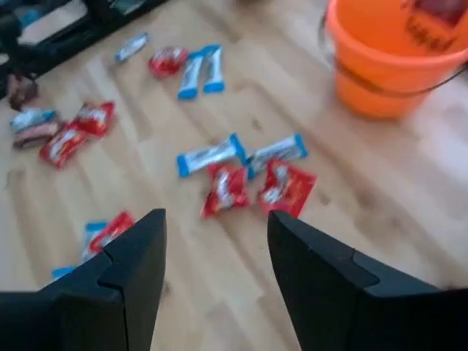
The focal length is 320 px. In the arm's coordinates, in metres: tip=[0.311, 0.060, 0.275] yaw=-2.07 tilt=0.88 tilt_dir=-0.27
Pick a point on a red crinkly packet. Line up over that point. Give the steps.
Red crinkly packet: pixel (228, 196)
Spot straight below the gripper: (272, 307)
Gap right in the image ≈ -0.040 m
Gap up in the image ≈ 0.130 m
Image right, in the arm's axes = (cos(yaw), sin(yaw)) = (cos(-2.07), sin(-2.07)) = (-0.479, -0.878)
Image up, in the arm's axes = (-sin(yaw), cos(yaw)) = (0.878, -0.479)
Move = gap right * image right + gap up * image up = -0.040 * (-0.479, -0.878) + 0.130 * (0.878, -0.479) = (0.133, -0.027) m
Target = tip + move = (0.311, 0.060) + (0.133, -0.027) = (0.444, 0.033) m
Length of the move = sqrt(0.133^2 + (-0.027)^2) = 0.136 m
Lined up before the move (within 0.02 m)? 0.136 >= 0.02, so no
